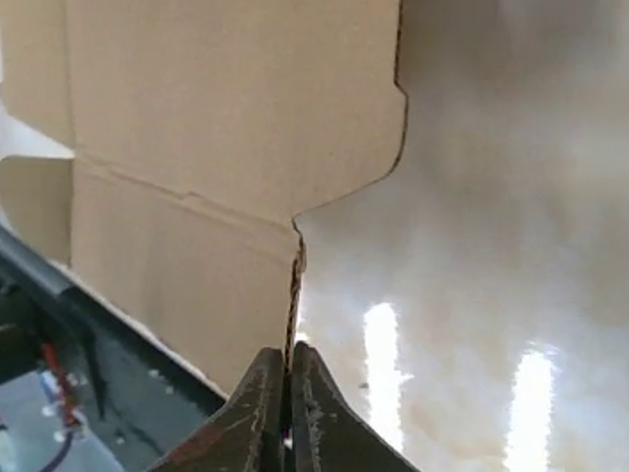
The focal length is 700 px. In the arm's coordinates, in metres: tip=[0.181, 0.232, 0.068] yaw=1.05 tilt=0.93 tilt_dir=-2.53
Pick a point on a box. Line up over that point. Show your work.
Box: at (198, 25)
Where the gripper would land: (462, 272)
Offset right in the picture ≈ -0.099 m
Offset up in the picture ≈ 0.047 m
Picture right, in the arm's axes = (cos(yaw), sin(yaw)) = (cos(1.05), sin(1.05)) = (0.498, 0.867)
Picture up, in the arm's axes = (-sin(yaw), cos(yaw)) = (-0.867, 0.498)
Move = offset right * picture right + offset up * picture up = -0.099 * (0.498, 0.867) + 0.047 * (-0.867, 0.498) = (-0.090, -0.062) m
New position = tip + move = (0.181, 0.232) + (-0.090, -0.062) = (0.091, 0.170) m
Length of the move = sqrt((-0.090)^2 + (-0.062)^2) = 0.109 m
Lined up already (within 0.02 m)? 0.109 >= 0.02, so no
